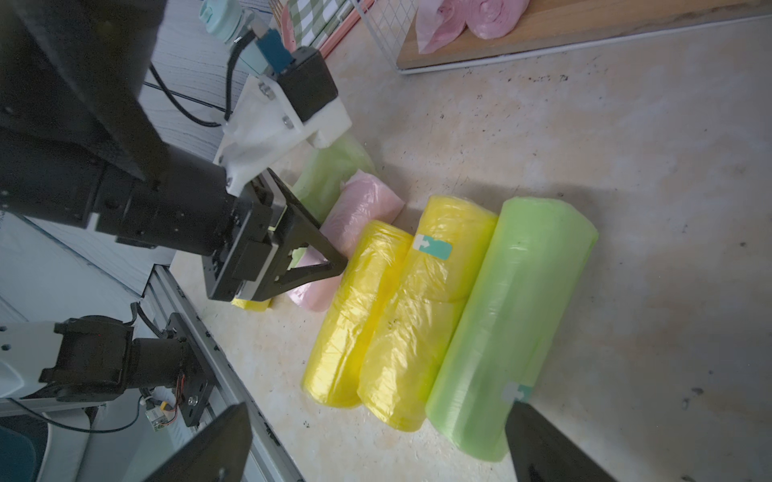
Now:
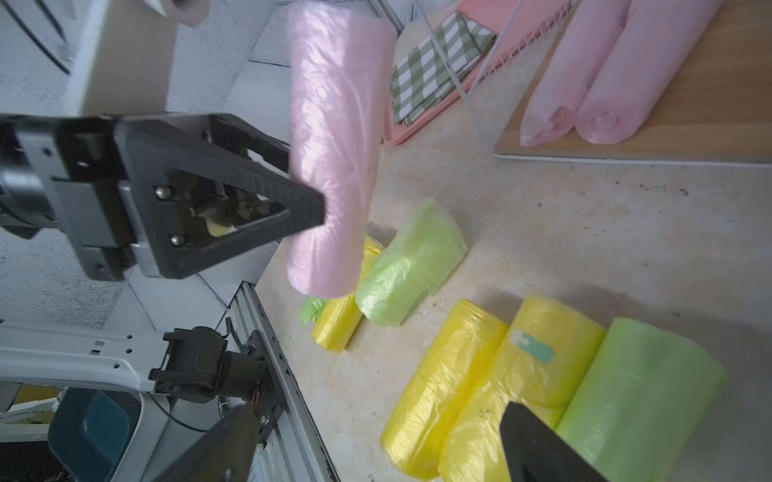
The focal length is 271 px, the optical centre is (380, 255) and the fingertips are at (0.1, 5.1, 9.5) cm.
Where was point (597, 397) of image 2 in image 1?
[490, 278]
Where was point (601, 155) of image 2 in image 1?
[493, 52]
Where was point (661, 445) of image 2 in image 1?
[544, 307]
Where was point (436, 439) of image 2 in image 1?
[354, 364]
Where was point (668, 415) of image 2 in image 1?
[548, 277]
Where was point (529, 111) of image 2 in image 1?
[420, 8]
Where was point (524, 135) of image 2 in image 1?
[420, 41]
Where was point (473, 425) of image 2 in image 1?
[383, 339]
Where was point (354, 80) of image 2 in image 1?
out of view
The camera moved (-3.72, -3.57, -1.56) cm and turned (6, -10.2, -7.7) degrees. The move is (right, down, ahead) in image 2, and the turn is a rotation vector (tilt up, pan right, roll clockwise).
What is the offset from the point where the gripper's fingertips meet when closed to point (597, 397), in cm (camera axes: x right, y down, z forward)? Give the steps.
Match in image 1: (490, 278)
Lens distortion: small, but non-square pixels can throw off triangulation
Depth ≈ 14.6 cm
Right of the camera ≈ 11.7 cm
Down from the camera ≈ 7.1 cm
Offset = (right, down, depth) − fingertips = (11.7, 7.1, 14.6) − (0.1, 5.1, 9.5) = (11.6, 2.0, 5.1) cm
Would the fingertips close on that exact spot? no
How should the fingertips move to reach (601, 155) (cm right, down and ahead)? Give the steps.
Match in image 1: (493, 52)
Lens distortion: small, but non-square pixels can throw off triangulation
Depth ≈ 22.7 cm
Right of the camera ≈ 18.5 cm
Down from the camera ≈ -7.9 cm
Offset = (right, down, depth) − fingertips = (18.5, -7.9, 22.7) − (0.1, 5.1, 9.5) = (18.4, -13.0, 13.2) cm
Would the fingertips close on that exact spot? no
